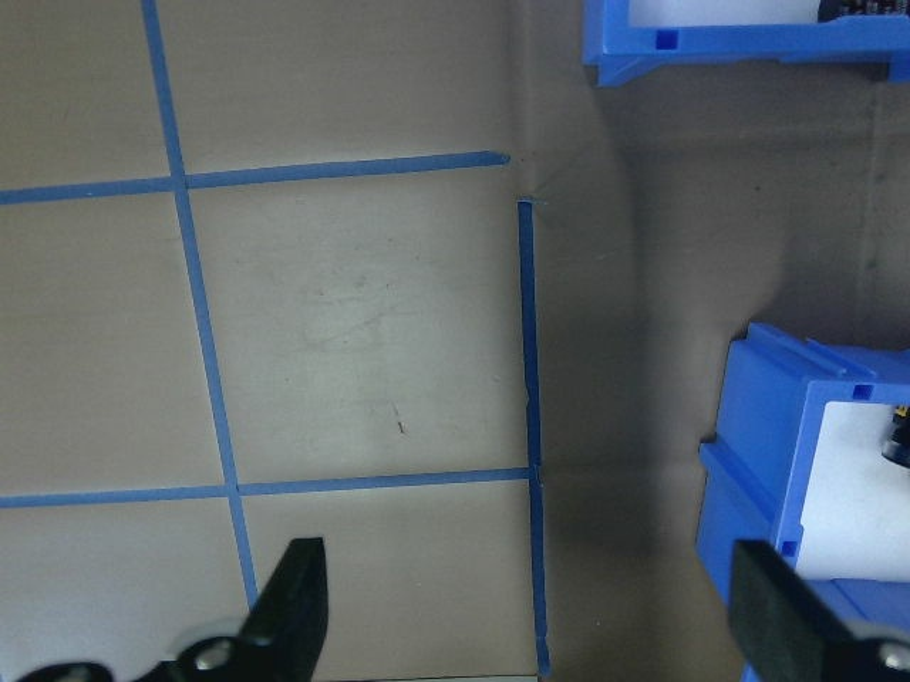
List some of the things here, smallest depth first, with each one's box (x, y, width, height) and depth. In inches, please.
1. blue plastic bin: [583, 0, 327, 87], 13.0 in
2. blue plastic bin: [697, 324, 213, 305], 15.8 in

